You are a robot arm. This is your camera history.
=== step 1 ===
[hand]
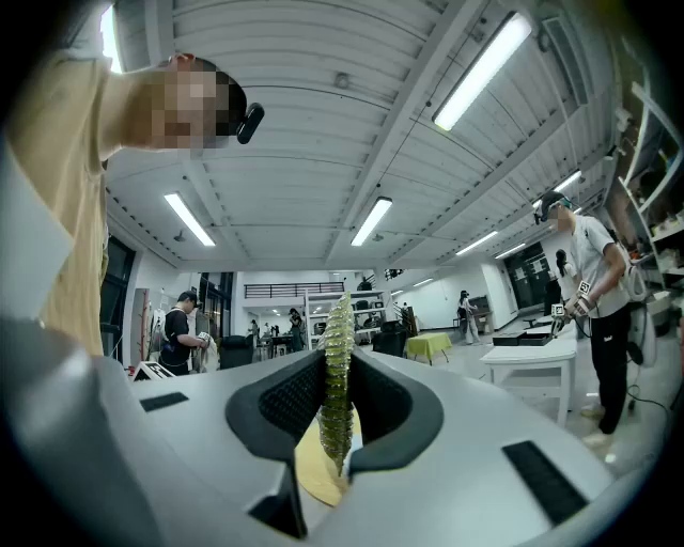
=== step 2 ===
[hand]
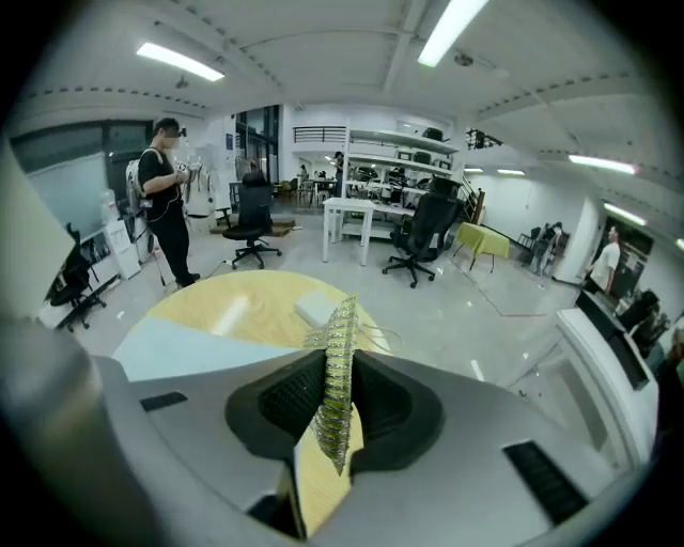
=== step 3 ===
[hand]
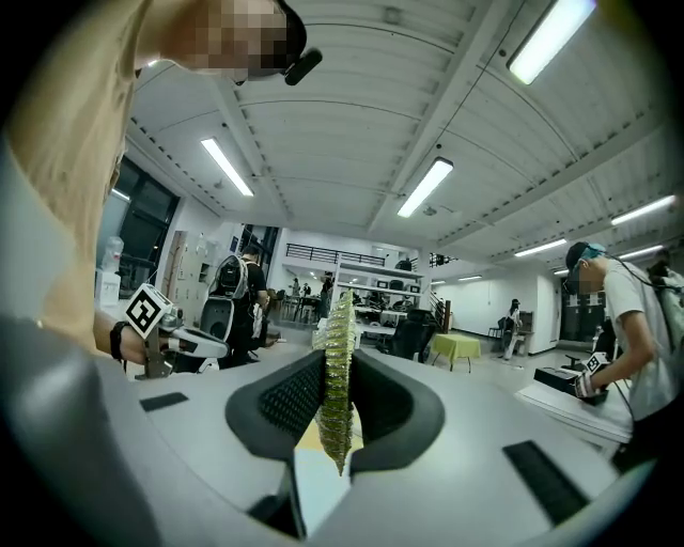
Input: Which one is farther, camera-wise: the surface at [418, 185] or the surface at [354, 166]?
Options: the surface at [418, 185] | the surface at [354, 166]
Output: the surface at [354, 166]
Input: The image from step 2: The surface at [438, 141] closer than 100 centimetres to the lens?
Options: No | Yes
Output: No
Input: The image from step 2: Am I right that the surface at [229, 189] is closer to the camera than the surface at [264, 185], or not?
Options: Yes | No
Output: No
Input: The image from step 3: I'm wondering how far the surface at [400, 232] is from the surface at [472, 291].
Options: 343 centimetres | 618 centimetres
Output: 343 centimetres
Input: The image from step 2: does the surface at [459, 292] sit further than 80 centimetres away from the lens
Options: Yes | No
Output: Yes
